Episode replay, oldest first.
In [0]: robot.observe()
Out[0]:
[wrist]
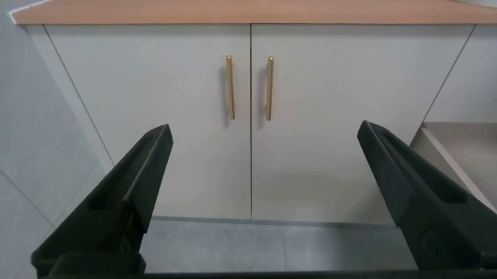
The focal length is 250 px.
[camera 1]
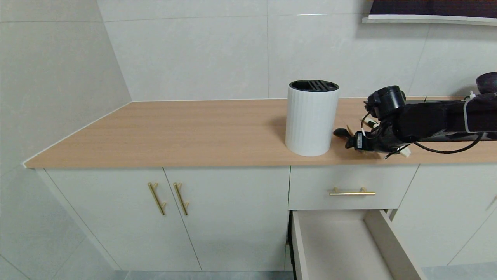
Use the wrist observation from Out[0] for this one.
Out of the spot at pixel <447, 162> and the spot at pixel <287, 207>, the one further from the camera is the spot at pixel <287, 207>.
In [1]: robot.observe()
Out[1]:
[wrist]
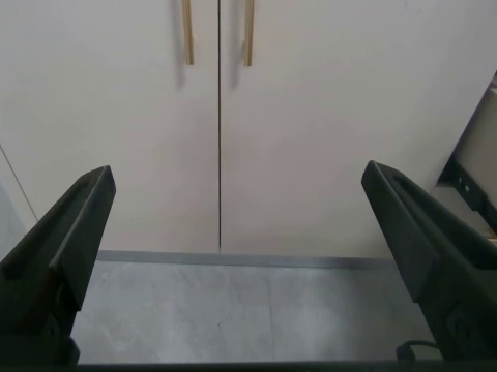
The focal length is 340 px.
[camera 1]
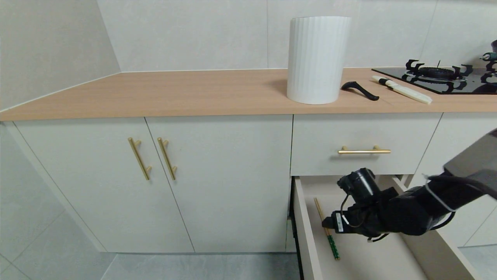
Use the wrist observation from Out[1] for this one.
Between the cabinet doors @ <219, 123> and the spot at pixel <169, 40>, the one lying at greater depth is the cabinet doors @ <219, 123>.
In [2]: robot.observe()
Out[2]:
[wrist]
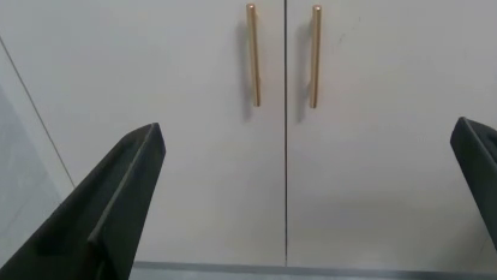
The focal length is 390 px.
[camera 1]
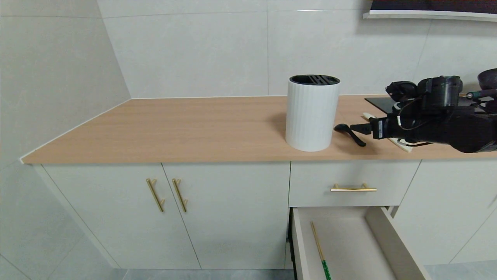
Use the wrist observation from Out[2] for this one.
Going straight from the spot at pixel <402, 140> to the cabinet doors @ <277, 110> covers 20.4 centimetres.
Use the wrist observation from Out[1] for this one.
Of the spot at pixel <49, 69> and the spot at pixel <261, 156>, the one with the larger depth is the spot at pixel <261, 156>.
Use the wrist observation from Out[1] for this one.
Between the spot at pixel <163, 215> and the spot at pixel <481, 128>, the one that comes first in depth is the spot at pixel <481, 128>.
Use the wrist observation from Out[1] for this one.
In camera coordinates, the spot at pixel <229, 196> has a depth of 65.1 centimetres.
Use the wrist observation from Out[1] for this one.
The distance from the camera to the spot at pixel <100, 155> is 57.5 centimetres.
